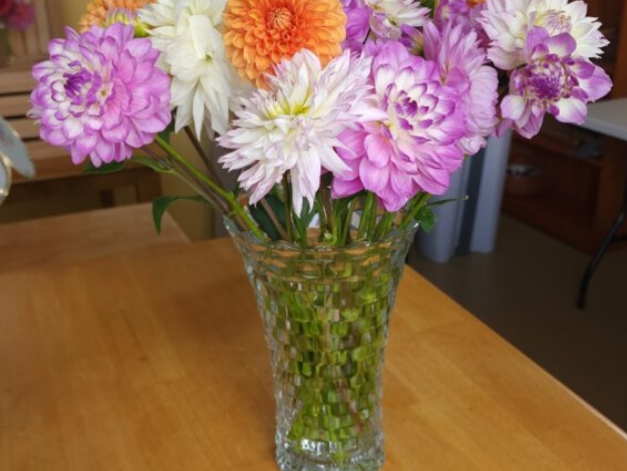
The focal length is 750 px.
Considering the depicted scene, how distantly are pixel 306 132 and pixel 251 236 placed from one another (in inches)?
6.9

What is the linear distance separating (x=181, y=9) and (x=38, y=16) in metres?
2.01

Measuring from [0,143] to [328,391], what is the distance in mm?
342

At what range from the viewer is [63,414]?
32.6 inches

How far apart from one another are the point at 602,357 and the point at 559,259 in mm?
616

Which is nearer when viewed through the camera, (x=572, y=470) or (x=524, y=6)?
(x=524, y=6)

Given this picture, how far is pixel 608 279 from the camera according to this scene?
2.48 m

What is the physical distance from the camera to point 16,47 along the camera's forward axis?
2302 millimetres

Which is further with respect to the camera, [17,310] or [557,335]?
[557,335]

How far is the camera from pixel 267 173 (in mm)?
461

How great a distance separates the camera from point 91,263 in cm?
116

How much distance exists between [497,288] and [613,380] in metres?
0.56

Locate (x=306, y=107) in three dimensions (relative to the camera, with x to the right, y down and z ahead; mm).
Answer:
(-4, -79, 467)

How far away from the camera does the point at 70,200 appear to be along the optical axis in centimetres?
247

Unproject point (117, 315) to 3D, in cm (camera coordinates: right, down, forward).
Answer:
(-27, 11, 102)

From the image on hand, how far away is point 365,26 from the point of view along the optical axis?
1.72 ft

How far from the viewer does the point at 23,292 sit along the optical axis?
42.7 inches

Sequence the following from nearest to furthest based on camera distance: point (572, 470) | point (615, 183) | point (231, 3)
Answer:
point (231, 3) → point (572, 470) → point (615, 183)

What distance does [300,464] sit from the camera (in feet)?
2.34

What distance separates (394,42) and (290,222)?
0.57 ft

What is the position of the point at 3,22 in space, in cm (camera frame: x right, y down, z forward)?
(-92, -63, 223)

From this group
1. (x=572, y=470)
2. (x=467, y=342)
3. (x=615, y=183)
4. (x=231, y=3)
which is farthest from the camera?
(x=615, y=183)
